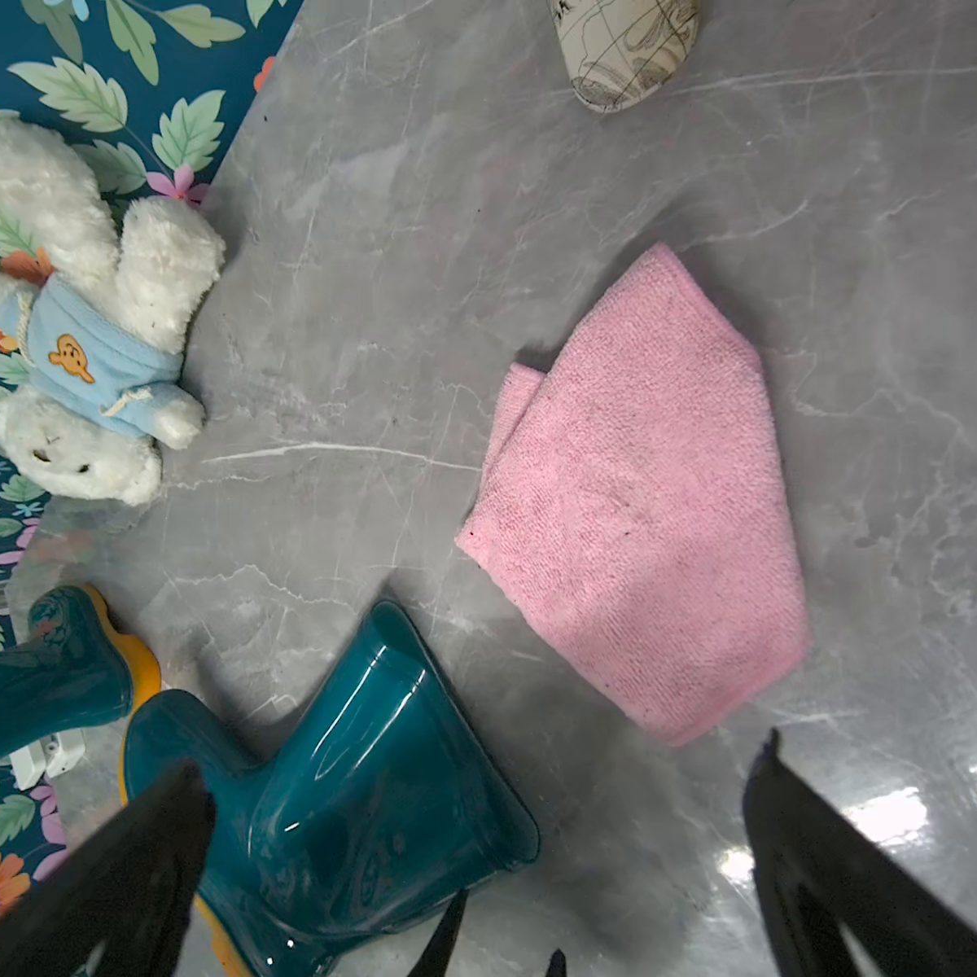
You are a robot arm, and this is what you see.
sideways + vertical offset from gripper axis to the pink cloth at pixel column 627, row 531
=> right: 7.8 cm and down: 4.7 cm
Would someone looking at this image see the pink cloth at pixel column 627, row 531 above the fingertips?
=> yes
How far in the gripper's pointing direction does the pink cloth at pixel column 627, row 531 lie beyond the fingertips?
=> 15.6 cm
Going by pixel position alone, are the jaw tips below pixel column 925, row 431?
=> yes
